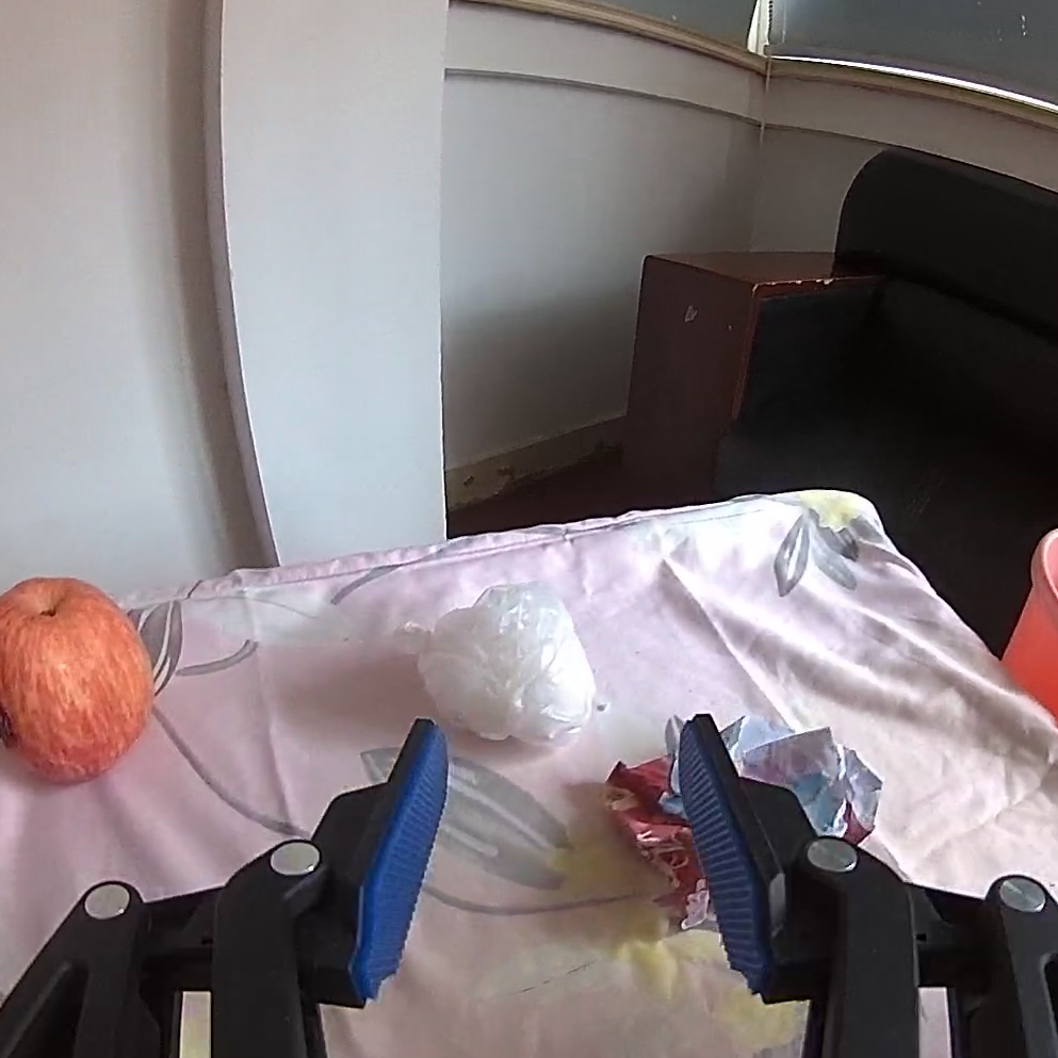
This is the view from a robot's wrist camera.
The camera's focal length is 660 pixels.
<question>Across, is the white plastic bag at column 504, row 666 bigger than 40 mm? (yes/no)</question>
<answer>Yes</answer>
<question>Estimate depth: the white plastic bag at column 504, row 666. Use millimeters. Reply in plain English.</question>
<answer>Around 230 mm.</answer>
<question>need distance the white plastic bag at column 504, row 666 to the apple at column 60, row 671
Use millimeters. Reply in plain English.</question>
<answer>Roughly 167 mm.</answer>
